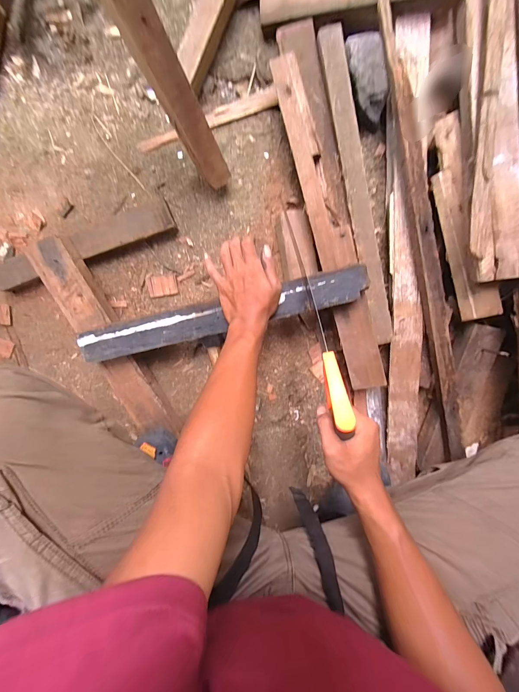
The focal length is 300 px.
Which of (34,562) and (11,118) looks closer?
(34,562)

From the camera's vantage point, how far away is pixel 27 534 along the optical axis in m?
0.235

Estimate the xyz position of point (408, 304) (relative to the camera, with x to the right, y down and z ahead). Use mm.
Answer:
(278, -77, 567)

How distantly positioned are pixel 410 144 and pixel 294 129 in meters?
0.191

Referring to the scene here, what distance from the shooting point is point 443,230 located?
1.793 ft

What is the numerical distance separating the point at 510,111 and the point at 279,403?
0.609 m

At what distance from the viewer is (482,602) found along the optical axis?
329 mm

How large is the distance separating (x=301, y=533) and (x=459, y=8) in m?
0.856

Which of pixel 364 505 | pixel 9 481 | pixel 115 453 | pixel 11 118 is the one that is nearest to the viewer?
pixel 9 481

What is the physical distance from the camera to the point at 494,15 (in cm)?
44.1

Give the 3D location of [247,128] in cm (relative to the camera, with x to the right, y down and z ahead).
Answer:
(-2.2, -40.5, 56.7)

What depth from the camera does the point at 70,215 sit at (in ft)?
1.870

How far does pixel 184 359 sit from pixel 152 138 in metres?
0.417

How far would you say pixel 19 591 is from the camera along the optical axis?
0.258 m

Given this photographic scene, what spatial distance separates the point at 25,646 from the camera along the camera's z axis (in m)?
0.159

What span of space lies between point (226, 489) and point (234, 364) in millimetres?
147

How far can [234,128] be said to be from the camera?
56.6 cm

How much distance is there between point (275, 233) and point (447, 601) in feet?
1.923

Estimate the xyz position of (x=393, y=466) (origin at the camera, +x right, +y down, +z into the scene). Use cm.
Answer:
(28.0, 25.1, 63.5)

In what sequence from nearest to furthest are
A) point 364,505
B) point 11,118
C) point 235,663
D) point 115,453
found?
point 235,663 → point 115,453 → point 364,505 → point 11,118

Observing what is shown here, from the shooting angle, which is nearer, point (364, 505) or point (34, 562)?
point (34, 562)

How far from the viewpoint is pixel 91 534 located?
267mm

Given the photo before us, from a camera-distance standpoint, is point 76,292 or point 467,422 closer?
point 76,292
